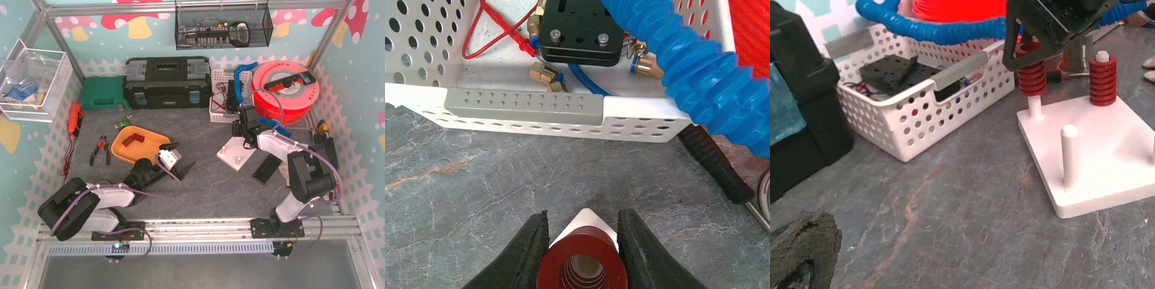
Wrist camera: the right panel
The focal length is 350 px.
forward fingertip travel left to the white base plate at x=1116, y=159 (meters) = 0.20
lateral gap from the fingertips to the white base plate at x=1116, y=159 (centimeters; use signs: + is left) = -10
